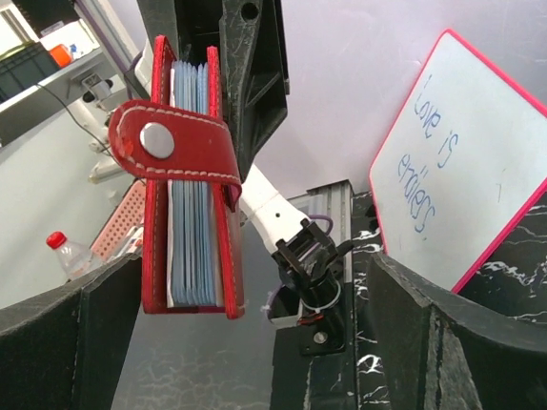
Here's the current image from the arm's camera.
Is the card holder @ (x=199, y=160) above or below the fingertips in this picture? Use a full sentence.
The card holder @ (x=199, y=160) appears above the fingertips in the picture.
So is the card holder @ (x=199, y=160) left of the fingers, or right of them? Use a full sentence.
Relative to the gripper, the card holder is on the left.
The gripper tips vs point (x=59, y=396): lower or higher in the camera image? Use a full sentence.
In the camera image, the gripper tips appear higher than point (x=59, y=396).
